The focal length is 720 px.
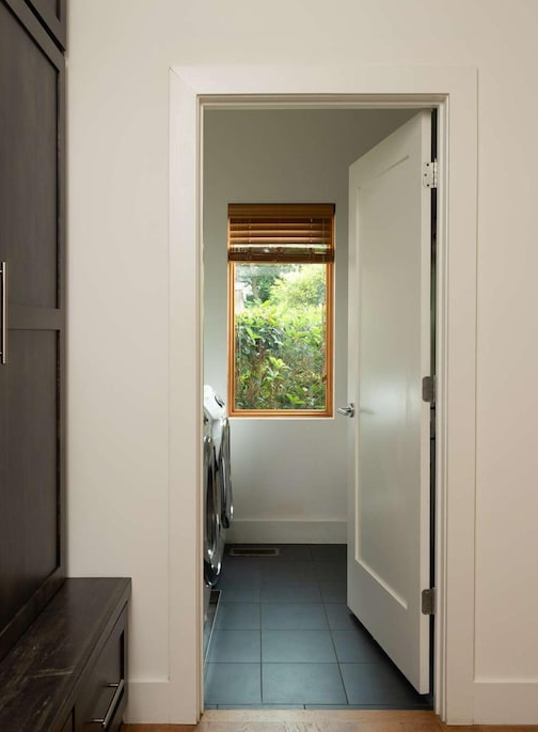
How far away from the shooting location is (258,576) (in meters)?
3.87

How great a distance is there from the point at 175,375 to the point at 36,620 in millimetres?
825

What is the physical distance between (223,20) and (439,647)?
2170 millimetres

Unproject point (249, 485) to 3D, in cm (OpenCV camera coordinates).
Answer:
(-12, 74, 444)

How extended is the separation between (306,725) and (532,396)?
1292 millimetres

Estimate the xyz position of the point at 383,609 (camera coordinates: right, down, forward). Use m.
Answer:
(0.45, 0.96, 2.87)

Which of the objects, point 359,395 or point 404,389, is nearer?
point 404,389

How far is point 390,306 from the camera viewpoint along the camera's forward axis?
282 cm

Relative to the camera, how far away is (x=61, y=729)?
1480 millimetres

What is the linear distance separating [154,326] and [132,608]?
92cm

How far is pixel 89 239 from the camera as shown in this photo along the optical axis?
7.55 feet

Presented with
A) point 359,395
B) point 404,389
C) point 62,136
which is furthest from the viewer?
point 359,395

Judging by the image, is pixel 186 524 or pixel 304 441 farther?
pixel 304 441

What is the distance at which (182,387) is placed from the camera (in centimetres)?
232

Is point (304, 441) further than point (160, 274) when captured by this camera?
Yes

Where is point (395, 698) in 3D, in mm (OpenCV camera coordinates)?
(446, 1173, 2579)

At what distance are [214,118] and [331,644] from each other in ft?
10.1

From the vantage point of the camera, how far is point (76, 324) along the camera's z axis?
231 cm

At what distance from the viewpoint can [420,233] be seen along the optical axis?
99.0 inches

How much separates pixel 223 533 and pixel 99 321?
6.59 ft

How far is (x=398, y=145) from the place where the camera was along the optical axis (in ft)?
8.86

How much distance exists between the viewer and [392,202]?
278 cm

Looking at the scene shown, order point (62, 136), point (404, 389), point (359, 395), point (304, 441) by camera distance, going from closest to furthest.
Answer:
point (62, 136) < point (404, 389) < point (359, 395) < point (304, 441)
